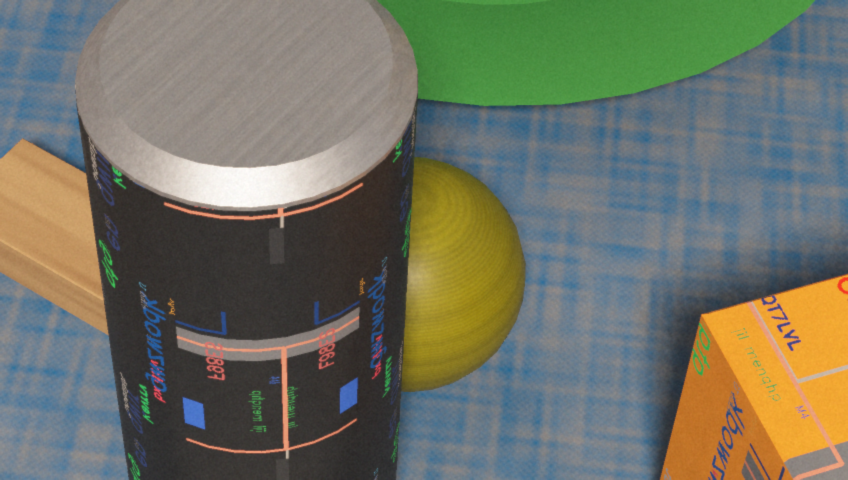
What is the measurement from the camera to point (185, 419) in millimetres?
339

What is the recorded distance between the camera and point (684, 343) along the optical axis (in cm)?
44.1

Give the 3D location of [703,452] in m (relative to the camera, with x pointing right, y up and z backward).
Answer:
(0.053, -0.040, -0.373)

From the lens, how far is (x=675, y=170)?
0.473m

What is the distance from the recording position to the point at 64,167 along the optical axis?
17.64 inches

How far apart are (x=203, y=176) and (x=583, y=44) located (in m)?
0.207

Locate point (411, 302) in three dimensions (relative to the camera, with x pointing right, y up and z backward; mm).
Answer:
(-2, -12, -394)

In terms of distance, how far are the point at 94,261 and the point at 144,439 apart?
0.085 metres

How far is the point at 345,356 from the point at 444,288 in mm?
68

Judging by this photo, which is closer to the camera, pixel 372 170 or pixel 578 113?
pixel 372 170

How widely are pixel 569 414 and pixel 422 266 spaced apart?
0.185 ft

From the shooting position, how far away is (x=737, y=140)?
48.0cm

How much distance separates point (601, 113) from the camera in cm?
48.3

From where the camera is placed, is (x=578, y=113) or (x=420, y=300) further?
(x=578, y=113)

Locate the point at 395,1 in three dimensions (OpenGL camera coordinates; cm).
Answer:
(-0.7, 6.0, -49.5)

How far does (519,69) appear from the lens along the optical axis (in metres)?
0.474

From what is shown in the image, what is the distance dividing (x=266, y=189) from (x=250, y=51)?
0.026 m

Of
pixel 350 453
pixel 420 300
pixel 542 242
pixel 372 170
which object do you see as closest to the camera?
pixel 372 170

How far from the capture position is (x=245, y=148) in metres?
0.293

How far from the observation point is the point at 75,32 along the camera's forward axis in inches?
19.43

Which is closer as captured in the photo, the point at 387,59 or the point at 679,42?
the point at 387,59

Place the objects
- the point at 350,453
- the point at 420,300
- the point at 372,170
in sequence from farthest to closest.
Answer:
the point at 420,300 > the point at 350,453 > the point at 372,170
